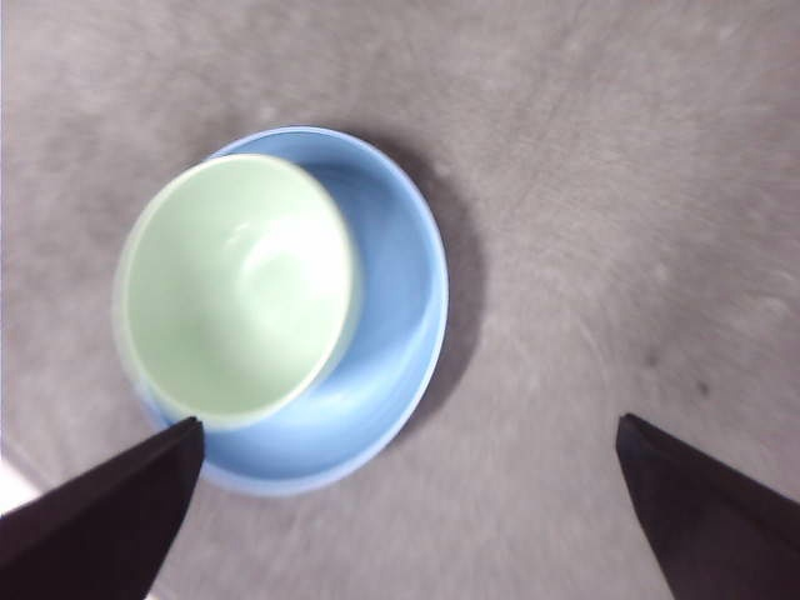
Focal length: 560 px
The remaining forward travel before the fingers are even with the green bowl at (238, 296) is 20.6 centimeters.
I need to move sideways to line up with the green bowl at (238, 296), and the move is 10.2 centimeters left.
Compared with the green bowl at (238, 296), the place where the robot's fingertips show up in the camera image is lower.
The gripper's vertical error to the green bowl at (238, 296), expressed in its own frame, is 4.7 centimeters down.
